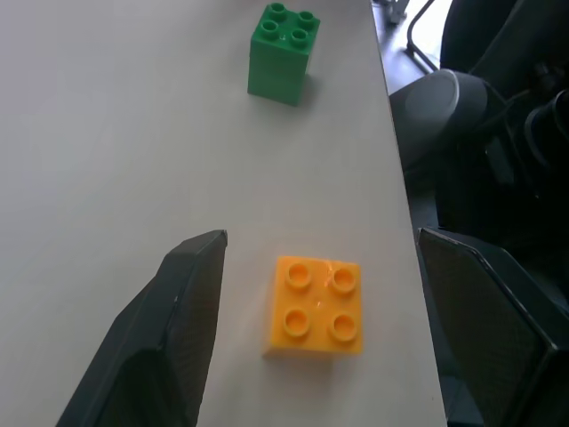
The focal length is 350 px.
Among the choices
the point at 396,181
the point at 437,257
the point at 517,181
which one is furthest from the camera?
the point at 517,181

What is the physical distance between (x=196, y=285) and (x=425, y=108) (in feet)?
1.294

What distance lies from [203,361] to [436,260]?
0.203 ft

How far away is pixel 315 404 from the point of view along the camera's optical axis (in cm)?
13.0

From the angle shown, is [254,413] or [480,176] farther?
[480,176]

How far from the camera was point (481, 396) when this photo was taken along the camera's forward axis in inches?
2.74

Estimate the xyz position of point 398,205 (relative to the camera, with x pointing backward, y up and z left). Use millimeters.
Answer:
(-177, 6, -58)

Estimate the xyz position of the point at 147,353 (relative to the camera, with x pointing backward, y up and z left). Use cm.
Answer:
(-5.7, -2.3, 2.2)

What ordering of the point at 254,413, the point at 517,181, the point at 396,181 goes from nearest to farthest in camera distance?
the point at 254,413 → the point at 396,181 → the point at 517,181

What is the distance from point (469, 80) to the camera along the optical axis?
375 millimetres

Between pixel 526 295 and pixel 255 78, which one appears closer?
pixel 526 295

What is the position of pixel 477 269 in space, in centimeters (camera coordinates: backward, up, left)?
(-7.2, -1.1, -4.0)

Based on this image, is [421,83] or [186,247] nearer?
[186,247]

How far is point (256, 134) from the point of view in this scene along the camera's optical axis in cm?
18.8

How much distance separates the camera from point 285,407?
5.03 inches

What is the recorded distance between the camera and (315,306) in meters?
0.121

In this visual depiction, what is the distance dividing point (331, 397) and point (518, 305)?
90mm

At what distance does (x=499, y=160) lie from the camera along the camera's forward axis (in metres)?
0.324

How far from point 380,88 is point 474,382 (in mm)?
182

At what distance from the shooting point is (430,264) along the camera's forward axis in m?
0.094

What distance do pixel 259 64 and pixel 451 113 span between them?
0.270 m

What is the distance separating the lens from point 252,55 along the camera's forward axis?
178 mm

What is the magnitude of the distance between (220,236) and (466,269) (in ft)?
0.199
